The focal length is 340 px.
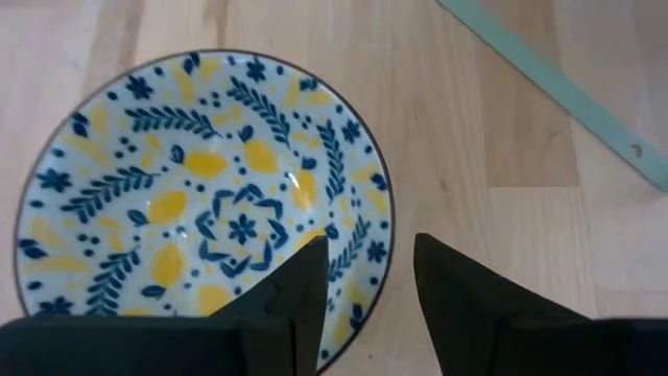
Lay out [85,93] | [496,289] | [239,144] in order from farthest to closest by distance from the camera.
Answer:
1. [85,93]
2. [239,144]
3. [496,289]

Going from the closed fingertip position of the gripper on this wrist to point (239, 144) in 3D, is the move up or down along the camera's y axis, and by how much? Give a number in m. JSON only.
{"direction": "up", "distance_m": 0.038}

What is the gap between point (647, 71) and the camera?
0.628 ft

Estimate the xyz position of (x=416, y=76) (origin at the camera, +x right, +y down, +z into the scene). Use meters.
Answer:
(0.045, -0.063, 0.187)

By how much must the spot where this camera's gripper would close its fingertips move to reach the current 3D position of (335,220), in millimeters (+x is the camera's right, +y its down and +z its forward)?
(-11, -6, 26)

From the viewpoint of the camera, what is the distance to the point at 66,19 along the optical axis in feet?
0.630

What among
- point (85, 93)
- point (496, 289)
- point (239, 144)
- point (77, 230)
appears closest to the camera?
point (496, 289)

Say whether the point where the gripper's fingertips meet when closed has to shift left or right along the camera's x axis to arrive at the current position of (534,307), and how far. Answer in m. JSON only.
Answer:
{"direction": "right", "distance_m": 0.026}

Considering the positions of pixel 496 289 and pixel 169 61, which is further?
pixel 169 61

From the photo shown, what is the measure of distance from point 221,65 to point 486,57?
0.146 m

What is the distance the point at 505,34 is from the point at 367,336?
0.598 ft

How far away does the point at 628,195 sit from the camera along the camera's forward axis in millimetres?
173

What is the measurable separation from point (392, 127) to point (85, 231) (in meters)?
0.144

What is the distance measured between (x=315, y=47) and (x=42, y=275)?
0.160 metres

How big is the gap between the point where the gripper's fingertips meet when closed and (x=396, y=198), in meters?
0.066

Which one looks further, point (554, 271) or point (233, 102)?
point (554, 271)

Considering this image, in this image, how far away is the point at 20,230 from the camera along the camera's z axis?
109 millimetres

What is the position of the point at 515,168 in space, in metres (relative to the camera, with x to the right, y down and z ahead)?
(0.094, -0.011, 0.176)

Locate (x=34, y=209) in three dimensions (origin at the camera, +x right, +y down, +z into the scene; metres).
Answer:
(-0.102, 0.007, 0.113)

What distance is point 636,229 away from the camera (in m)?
0.169

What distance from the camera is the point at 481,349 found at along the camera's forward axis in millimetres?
65

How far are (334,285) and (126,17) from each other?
19.5 centimetres

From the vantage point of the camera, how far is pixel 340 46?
19.1 centimetres

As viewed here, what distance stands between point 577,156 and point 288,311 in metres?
0.186

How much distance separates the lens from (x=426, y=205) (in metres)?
0.169

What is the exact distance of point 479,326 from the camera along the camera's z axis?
0.213 ft

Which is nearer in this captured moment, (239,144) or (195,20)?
(239,144)
